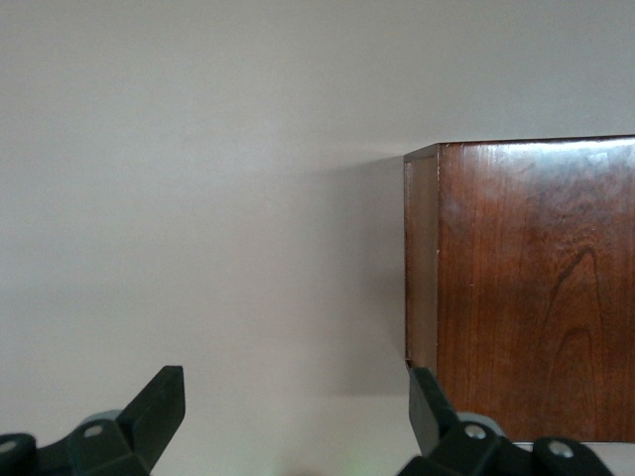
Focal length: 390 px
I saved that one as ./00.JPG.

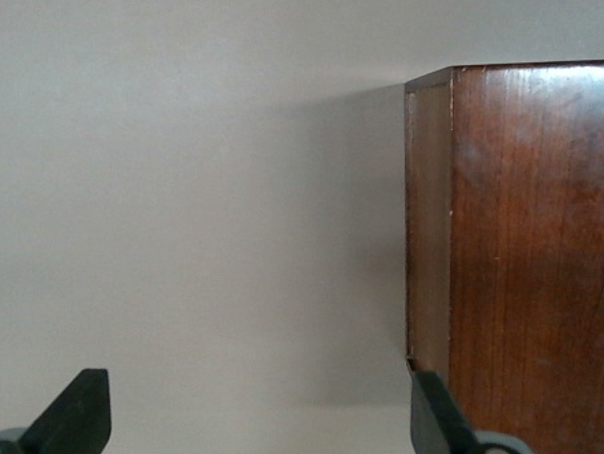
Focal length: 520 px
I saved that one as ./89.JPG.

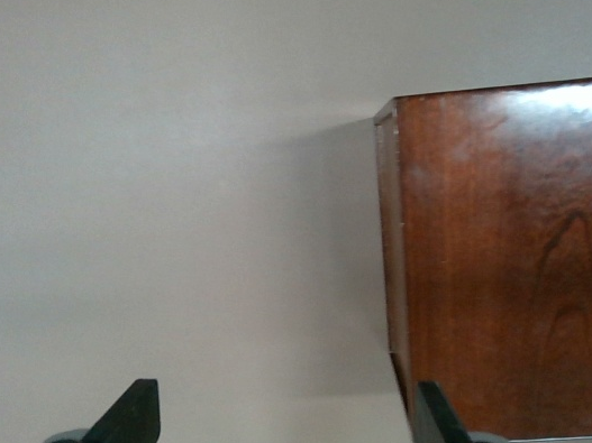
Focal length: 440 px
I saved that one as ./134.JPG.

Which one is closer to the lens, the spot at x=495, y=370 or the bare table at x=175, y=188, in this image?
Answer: The spot at x=495, y=370
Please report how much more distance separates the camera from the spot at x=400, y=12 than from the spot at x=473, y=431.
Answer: 149 millimetres
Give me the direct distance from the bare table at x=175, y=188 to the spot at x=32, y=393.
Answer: 415 millimetres
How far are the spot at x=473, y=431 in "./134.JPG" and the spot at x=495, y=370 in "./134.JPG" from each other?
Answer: 68 millimetres
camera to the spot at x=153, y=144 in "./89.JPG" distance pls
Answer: 615 millimetres
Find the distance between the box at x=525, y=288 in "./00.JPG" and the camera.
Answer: 412 millimetres
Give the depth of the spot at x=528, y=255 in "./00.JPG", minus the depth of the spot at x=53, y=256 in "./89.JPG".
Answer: -242 millimetres
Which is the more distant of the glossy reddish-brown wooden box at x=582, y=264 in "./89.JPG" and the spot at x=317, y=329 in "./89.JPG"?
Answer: The spot at x=317, y=329 in "./89.JPG"
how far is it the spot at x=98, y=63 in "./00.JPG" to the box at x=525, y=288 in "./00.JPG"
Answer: 686 millimetres
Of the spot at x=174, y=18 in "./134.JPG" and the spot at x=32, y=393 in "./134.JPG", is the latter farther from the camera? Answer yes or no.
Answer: Yes
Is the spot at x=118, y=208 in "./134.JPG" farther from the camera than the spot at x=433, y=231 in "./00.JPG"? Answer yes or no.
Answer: Yes
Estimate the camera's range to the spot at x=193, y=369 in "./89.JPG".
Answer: 674 millimetres
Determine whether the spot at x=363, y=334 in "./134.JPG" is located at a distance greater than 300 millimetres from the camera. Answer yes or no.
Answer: Yes
